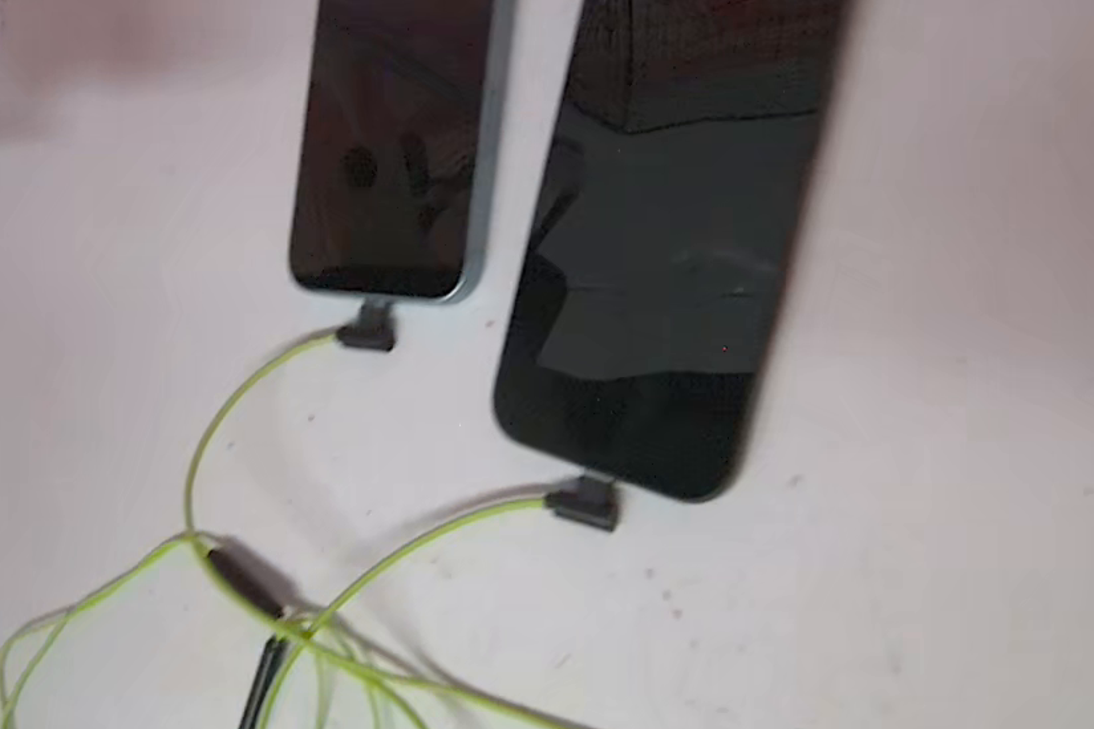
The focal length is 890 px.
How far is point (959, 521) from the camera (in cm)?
19.9
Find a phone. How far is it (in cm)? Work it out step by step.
Location: (685, 137)
Edges: (553, 139), (804, 197)
Apparent size = sqrt((804 - 553)**2 + (197 - 139)**2) = 258 px
Real size ~ 7.1 cm
Distance = focal length * real size / apparent size = 890 * 7.1 / 258 = 24.5 cm
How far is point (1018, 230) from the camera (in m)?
0.199
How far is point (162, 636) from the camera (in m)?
0.310
